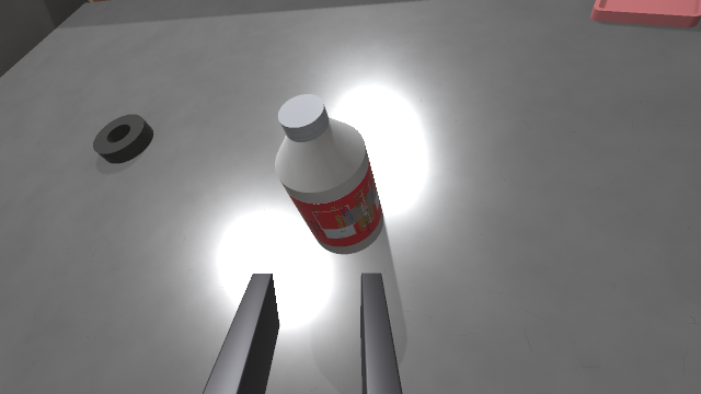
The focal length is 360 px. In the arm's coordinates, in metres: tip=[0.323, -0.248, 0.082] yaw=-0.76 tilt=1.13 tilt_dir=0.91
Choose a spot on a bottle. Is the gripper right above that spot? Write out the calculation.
Bottle: pixel (329, 176)
Going straight down, the gripper lands at: (388, 382)
Gap right in the image ≈ -0.020 m
Gap up in the image ≈ 0.108 m
Image right, in the arm's axes = (cos(yaw), sin(yaw)) = (cos(-0.76), sin(-0.76)) = (0.725, -0.689)
Image up, in the arm's axes = (-sin(yaw), cos(yaw)) = (0.689, 0.725)
Move = gap right * image right + gap up * image up = -0.020 * (0.725, -0.689) + 0.108 * (0.689, 0.725) = (0.060, 0.092) m
New position = tip + move = (0.323, -0.248) + (0.060, 0.092) = (0.383, -0.156) m
Length of the move = sqrt(0.060^2 + 0.092^2) = 0.110 m
Lined up (within 0.02 m)? 0.110 >= 0.02, so no
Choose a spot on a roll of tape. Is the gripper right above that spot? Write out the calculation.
Roll of tape: pixel (126, 146)
Going straight down, the gripper lands at: (388, 382)
Gap right in the image ≈ -0.303 m
Gap up in the image ≈ 0.267 m
Image right, in the arm's axes = (cos(yaw), sin(yaw)) = (cos(-0.76), sin(-0.76)) = (0.725, -0.689)
Image up, in the arm's axes = (-sin(yaw), cos(yaw)) = (0.689, 0.725)
Move = gap right * image right + gap up * image up = -0.303 * (0.725, -0.689) + 0.267 * (0.689, 0.725) = (-0.036, 0.402) m
New position = tip + move = (0.323, -0.248) + (-0.036, 0.402) = (0.287, 0.154) m
Length of the move = sqrt((-0.036)^2 + 0.402^2) = 0.404 m
Lined up (within 0.02 m)? 0.404 >= 0.02, so no
